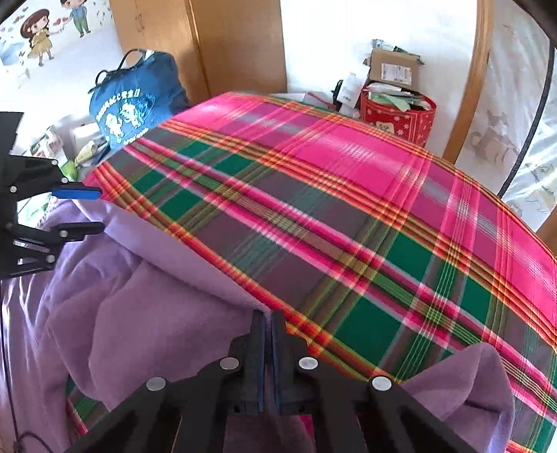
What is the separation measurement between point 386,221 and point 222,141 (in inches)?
9.03

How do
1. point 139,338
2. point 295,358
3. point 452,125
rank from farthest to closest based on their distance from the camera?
point 452,125 → point 139,338 → point 295,358

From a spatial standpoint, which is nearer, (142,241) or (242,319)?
(242,319)

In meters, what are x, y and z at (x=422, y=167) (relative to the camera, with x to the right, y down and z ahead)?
(0.183, -0.080, 0.255)

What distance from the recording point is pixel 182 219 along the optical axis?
0.216m

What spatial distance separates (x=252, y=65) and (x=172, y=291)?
3.934 feet

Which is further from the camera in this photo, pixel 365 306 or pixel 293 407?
pixel 365 306

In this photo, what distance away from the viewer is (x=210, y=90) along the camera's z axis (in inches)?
34.75

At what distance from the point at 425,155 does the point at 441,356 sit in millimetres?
258

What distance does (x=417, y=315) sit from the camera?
0.146 meters

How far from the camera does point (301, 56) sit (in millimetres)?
1054

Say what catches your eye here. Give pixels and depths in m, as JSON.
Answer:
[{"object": "plaid bedspread", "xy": [348, 223], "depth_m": 0.203}]

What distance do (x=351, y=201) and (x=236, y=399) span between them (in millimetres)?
198

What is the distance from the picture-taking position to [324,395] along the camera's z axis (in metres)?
0.056

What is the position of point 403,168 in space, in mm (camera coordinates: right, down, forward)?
(150, -73, 253)

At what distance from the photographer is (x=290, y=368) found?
73 mm

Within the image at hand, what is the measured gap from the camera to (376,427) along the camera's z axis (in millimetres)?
46

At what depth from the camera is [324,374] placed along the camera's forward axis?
0.218 ft
